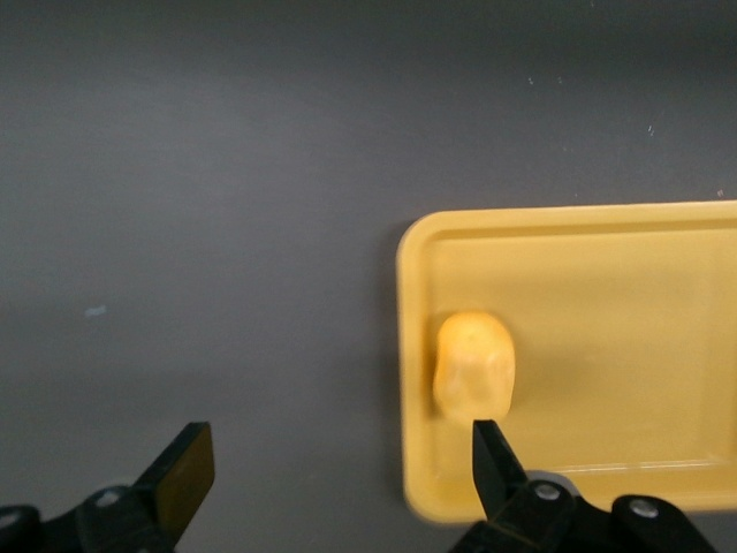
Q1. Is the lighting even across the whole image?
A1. No, the top is darker.

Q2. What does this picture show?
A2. A yellow, rounded, lumpy object sits in a yellow tray on a dark grey surface, with two black gripper fingers at the bottom edge.

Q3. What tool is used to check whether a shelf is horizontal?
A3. A spirit level.

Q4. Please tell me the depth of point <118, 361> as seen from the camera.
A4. Looks like 38.2 cm.

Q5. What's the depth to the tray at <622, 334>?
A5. That's 38.0 cm.

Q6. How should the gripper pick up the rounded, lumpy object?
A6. Grip it gently across its sides.

